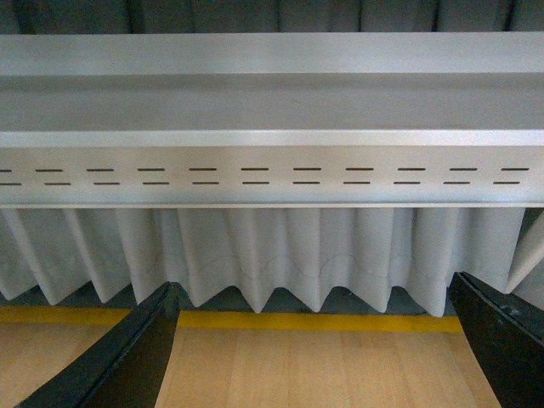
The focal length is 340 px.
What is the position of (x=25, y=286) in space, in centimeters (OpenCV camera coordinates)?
(-51.2, 16.2, 69.6)

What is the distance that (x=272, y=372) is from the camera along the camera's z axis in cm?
70.4

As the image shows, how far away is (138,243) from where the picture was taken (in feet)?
2.46

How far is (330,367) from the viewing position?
71.1 centimetres

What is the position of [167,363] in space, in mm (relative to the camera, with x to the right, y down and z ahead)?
(-28, 42, 91)

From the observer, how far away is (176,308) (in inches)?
3.91

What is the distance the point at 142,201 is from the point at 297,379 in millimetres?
485

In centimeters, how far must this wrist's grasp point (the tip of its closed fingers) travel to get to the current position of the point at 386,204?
61.3

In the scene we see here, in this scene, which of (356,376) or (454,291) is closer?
(454,291)

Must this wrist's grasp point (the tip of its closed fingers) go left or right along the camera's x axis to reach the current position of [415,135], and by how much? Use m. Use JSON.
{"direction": "right", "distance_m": 0.158}

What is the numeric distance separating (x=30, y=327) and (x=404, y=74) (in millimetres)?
926

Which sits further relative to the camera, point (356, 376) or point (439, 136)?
point (356, 376)

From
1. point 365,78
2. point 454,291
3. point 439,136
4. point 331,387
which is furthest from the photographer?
point 331,387

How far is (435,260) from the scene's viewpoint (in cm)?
71.6

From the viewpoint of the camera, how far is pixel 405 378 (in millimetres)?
690

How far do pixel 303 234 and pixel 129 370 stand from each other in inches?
27.51

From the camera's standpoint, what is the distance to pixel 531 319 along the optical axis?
0.07 m

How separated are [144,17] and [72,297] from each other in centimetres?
63.1

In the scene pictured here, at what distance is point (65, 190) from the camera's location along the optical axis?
68.2cm

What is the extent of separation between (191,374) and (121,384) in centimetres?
71.4

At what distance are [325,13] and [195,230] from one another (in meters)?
0.50

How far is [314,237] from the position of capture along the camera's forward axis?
0.77 m

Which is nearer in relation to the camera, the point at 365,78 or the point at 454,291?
the point at 454,291

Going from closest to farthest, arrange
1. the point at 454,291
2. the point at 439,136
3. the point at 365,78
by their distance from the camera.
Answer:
1. the point at 454,291
2. the point at 439,136
3. the point at 365,78

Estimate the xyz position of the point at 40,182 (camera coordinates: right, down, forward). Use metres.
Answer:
(-0.463, -0.051, 0.670)

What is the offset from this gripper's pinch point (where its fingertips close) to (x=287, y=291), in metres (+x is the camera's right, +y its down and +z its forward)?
(0.028, 0.171, 0.689)

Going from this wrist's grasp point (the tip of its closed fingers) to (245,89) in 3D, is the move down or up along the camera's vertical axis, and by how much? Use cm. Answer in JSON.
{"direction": "up", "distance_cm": 20.1}
